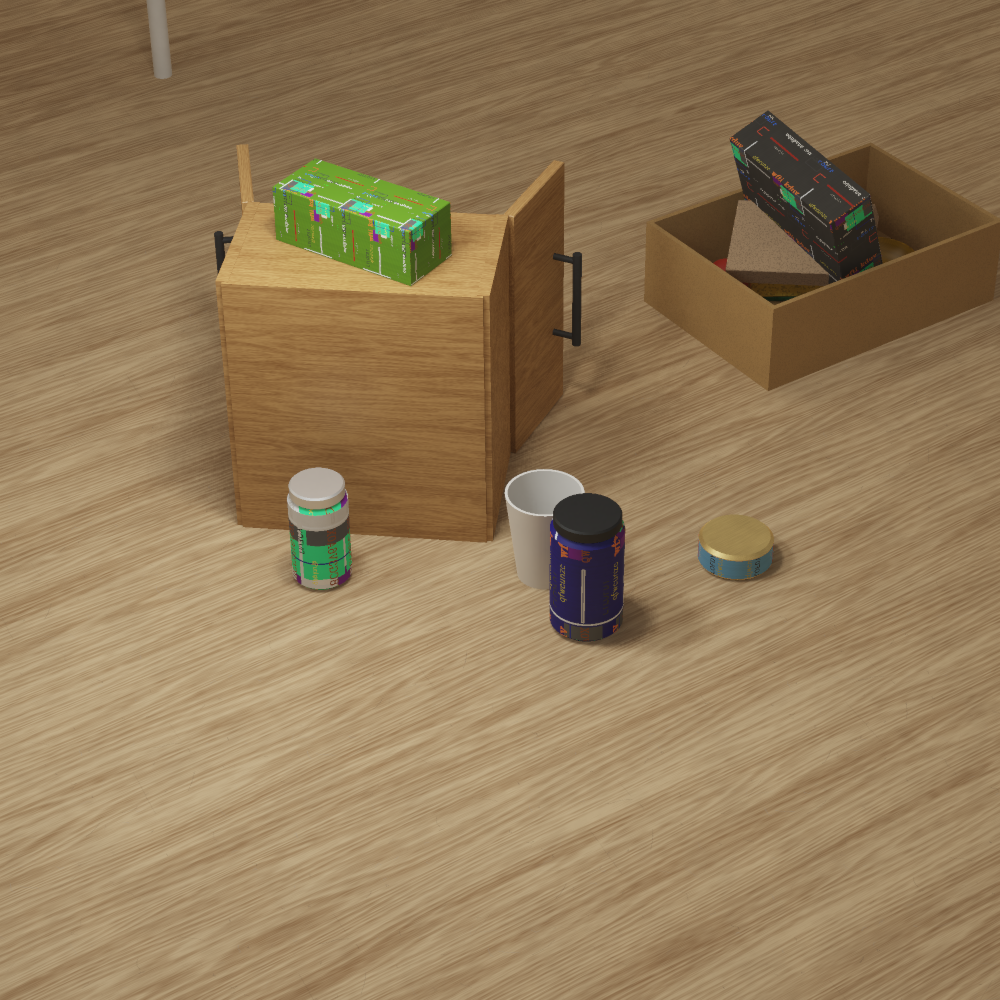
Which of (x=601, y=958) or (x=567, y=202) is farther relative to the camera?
(x=567, y=202)

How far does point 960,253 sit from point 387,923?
1.287 m

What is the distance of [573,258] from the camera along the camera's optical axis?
113.17 inches

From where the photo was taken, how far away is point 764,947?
7.510ft

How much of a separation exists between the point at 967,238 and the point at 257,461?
38.80 inches

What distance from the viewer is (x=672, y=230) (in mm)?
3174

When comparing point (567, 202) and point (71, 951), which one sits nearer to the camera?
point (71, 951)

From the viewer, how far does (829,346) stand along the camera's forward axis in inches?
120.85

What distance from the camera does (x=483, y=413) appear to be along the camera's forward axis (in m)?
2.692

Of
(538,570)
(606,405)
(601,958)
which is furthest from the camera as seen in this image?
(606,405)

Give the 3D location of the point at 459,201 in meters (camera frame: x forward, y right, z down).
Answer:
(3.440, -0.057, -0.422)

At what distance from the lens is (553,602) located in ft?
8.673

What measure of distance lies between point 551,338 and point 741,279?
33.1 centimetres

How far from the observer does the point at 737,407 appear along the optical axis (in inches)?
118.76

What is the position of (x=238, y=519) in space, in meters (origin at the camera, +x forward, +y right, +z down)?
(2.826, -0.303, 0.023)

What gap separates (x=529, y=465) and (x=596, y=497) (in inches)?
12.45

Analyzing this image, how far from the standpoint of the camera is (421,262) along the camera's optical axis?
2.625 m
